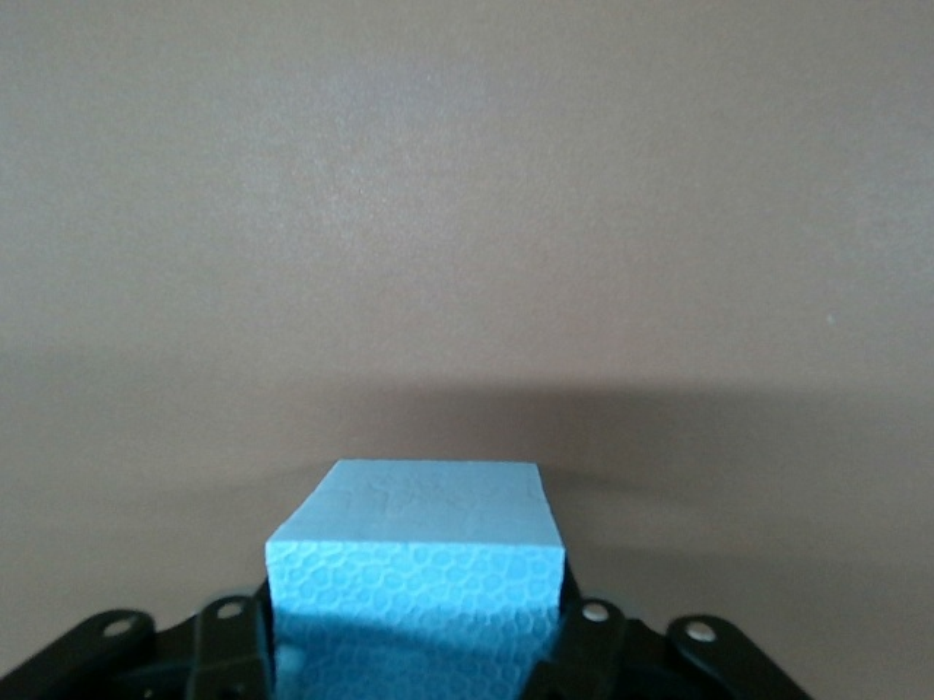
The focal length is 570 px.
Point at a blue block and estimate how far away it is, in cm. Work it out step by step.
Pixel: (416, 572)
Edge pixels: (269, 580), (562, 580)
Size in pixels = 562 - 269 = 293 px
Actual size ≈ 6.0 cm
Distance from the camera = focal length * actual size / size in pixels = 570 * 6.0 / 293 = 11.7 cm
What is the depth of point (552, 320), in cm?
16.6
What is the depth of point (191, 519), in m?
0.17
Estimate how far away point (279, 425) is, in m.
0.17
